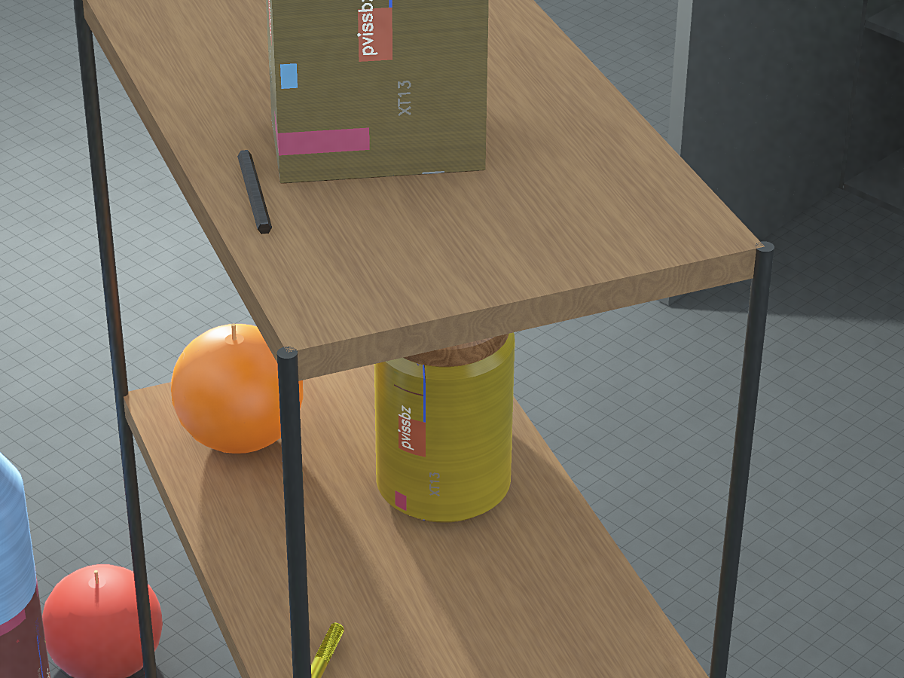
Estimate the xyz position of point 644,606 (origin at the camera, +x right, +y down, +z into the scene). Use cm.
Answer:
(10.4, 14.5, 116.8)

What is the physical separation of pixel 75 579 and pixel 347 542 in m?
0.359

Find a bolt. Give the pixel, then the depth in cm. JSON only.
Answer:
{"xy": [326, 650], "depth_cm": 112.5}

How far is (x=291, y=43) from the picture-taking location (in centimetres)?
95.6

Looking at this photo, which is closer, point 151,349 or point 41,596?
point 41,596

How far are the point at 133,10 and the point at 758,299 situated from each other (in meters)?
0.384

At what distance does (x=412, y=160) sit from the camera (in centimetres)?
100.0

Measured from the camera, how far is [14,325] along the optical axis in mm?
1879

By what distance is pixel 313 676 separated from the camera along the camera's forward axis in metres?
1.108

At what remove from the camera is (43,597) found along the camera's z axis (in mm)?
1596

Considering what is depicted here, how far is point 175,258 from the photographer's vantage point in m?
1.966

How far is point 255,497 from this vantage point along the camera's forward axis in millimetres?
1240

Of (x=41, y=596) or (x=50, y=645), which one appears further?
(x=41, y=596)

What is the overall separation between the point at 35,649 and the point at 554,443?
0.519 metres

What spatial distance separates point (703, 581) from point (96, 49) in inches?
39.87

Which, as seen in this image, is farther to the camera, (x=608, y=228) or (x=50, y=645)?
(x=50, y=645)

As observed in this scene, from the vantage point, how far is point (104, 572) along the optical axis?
1.504m

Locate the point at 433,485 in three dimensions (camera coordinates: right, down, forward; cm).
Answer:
(-1.0, 8.2, 120.0)
